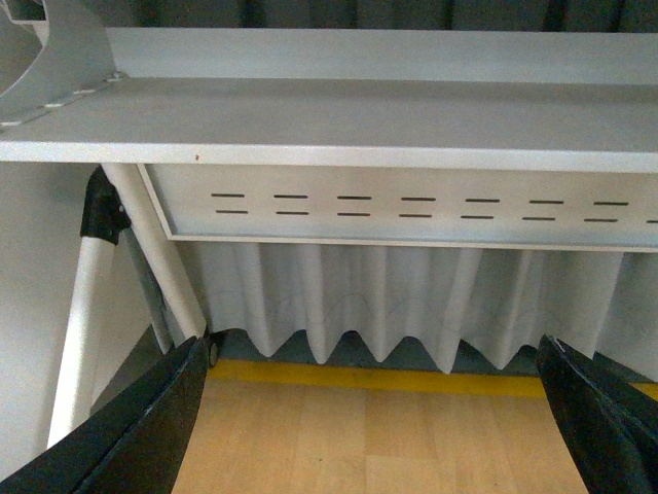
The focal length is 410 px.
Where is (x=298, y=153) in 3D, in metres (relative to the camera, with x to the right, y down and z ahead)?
(-0.028, -0.092, 0.381)

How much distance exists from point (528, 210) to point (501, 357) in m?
0.340

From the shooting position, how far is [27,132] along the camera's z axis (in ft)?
1.260

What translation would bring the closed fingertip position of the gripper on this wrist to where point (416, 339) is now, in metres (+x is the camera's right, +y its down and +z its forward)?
(0.178, 0.161, 0.766)

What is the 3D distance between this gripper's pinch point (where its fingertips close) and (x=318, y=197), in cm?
48.5

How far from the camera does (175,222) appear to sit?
0.589 meters

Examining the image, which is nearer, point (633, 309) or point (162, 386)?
point (162, 386)

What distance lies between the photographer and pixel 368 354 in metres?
0.835

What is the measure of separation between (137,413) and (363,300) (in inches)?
28.70

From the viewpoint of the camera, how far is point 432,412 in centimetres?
74.3

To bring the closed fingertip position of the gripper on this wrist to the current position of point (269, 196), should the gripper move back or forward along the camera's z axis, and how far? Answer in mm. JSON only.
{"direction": "forward", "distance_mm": 475}

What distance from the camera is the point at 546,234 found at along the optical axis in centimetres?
59.4

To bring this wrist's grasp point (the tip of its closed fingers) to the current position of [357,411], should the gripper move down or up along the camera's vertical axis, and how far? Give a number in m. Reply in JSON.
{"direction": "down", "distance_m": 0.266}

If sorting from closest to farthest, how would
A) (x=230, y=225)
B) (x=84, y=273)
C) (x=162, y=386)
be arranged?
(x=162, y=386) < (x=84, y=273) < (x=230, y=225)

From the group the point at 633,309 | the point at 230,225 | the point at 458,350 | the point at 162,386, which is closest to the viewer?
the point at 162,386

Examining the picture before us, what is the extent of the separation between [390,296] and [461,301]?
0.413 ft

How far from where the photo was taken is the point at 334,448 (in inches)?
27.11

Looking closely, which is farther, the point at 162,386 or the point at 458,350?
the point at 458,350

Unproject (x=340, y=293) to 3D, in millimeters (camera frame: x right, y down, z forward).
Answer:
(23, 77, 776)

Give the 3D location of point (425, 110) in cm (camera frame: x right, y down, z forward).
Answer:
(11.6, -17.1, 49.3)

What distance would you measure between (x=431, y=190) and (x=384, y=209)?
71 mm

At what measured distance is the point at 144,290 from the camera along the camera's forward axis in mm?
679

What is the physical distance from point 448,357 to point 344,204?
1.367 ft

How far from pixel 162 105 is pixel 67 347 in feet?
1.002

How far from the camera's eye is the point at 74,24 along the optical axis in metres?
0.455

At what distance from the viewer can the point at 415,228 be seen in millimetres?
599

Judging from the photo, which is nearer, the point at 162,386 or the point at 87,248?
the point at 162,386
